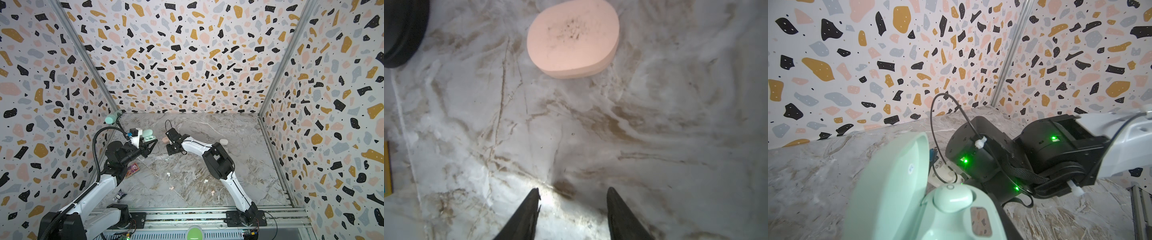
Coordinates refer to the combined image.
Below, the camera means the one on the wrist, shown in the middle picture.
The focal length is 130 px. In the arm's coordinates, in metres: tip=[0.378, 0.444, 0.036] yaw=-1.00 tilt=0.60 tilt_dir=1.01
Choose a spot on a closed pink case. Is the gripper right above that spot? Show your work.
Closed pink case: at (573, 39)
Where the gripper would land: (575, 188)
Error right in the image ≈ 0.006 m
Error up in the image ≈ 0.095 m
Image right, in the arm's axes = (cos(yaw), sin(yaw)) = (cos(-1.00), sin(-1.00)) = (0.540, -0.841)
Image up, in the arm's axes = (-sin(yaw), cos(yaw)) = (0.841, 0.540)
Move = error right × image right + error up × image up = 0.006 × (0.540, -0.841) + 0.095 × (0.841, 0.540) = (0.083, 0.046) m
Target = tip + move = (0.378, 0.444) + (0.083, 0.046) = (0.461, 0.490) m
Length of the move = √(0.083² + 0.046²) = 0.095 m
Lined up (within 0.02 m)? 0.095 ≥ 0.02, so no
